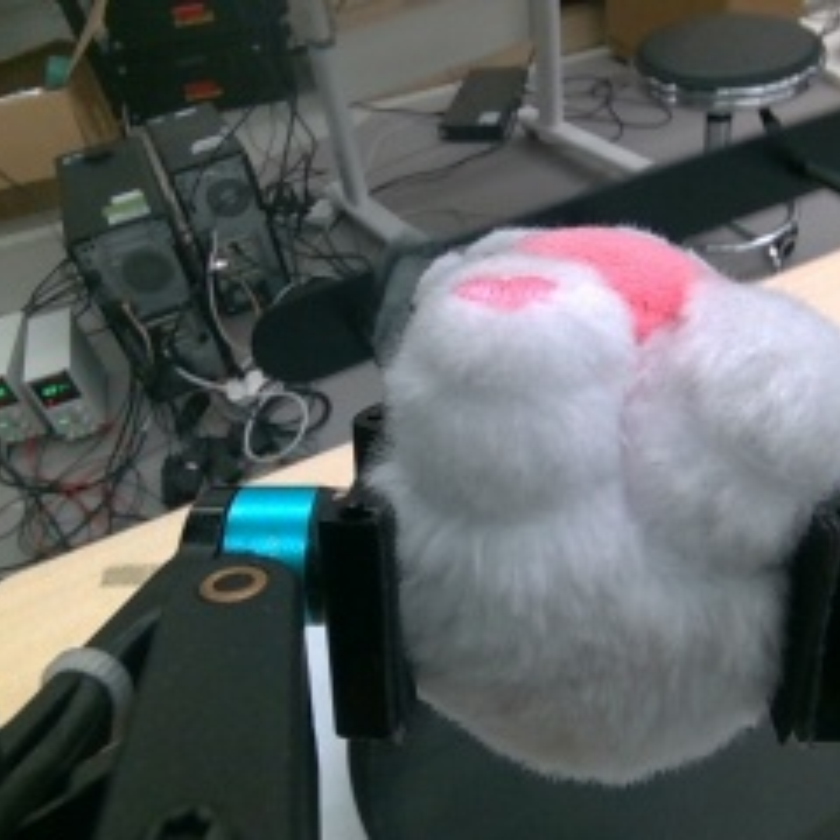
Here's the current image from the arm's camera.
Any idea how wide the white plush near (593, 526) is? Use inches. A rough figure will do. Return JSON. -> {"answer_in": 2}
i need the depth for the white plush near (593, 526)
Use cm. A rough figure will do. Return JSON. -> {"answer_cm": 7}
